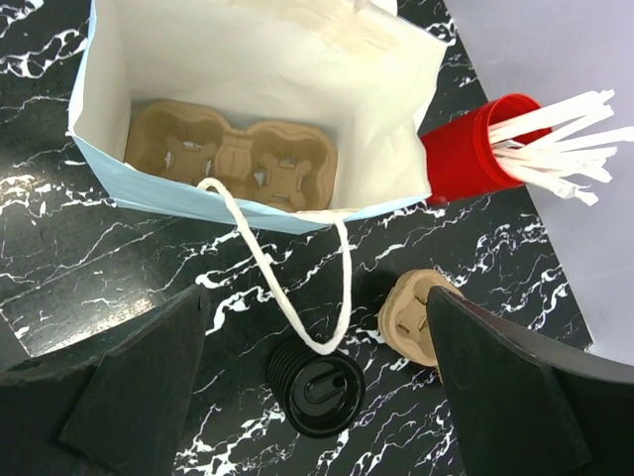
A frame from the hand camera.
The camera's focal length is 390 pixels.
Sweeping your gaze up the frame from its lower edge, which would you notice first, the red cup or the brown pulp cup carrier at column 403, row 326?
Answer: the brown pulp cup carrier
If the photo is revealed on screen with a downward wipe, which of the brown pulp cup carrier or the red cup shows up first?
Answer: the red cup
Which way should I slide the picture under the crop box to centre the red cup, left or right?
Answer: left
